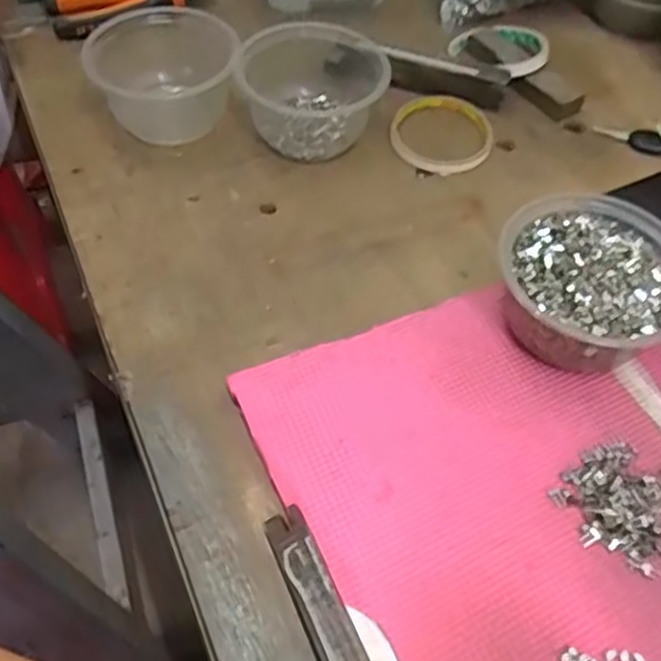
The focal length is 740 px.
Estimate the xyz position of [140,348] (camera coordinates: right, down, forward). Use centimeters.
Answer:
(-12.0, 1.1, 46.7)

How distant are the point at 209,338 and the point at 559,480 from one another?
0.227 m

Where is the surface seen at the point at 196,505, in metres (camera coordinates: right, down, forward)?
(-0.073, 0.096, 0.409)

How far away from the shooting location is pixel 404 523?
1.308 ft

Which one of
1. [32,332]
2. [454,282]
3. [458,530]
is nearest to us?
[458,530]

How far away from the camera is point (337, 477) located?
0.412 meters

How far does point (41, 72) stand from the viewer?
0.628 m

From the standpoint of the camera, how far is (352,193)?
1.823 feet

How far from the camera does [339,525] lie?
15.57 inches

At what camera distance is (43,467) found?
3.867 feet

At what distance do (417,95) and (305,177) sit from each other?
0.142m

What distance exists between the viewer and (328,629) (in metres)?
0.357

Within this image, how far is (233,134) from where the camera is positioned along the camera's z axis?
58.4 centimetres

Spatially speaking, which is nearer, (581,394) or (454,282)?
(581,394)

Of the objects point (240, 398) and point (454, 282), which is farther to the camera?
point (454, 282)

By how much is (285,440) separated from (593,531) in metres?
0.172

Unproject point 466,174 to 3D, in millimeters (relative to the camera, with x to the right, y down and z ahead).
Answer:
(107, -122, 581)

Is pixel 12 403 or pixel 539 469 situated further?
pixel 12 403

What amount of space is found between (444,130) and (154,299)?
28.2 centimetres

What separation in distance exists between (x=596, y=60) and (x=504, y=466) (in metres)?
0.425

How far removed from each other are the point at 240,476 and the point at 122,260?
17.9 centimetres

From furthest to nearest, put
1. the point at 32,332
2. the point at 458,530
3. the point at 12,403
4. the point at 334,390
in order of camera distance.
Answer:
the point at 12,403 > the point at 32,332 > the point at 334,390 > the point at 458,530

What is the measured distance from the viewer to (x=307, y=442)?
0.421 m
